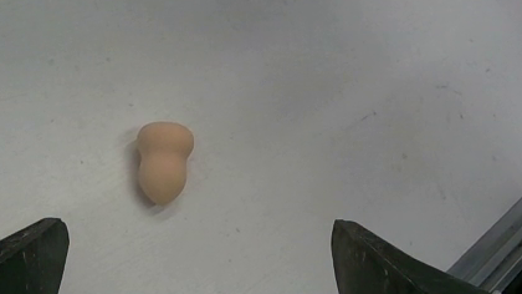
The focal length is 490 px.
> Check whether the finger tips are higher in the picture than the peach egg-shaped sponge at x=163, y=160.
No.
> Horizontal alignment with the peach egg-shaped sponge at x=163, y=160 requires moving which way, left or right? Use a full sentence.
Relative to the gripper, the peach egg-shaped sponge at x=163, y=160 is on the left.
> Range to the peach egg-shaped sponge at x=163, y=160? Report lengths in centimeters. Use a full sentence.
From the look of it, the peach egg-shaped sponge at x=163, y=160 is 32.3 centimetres from the camera.
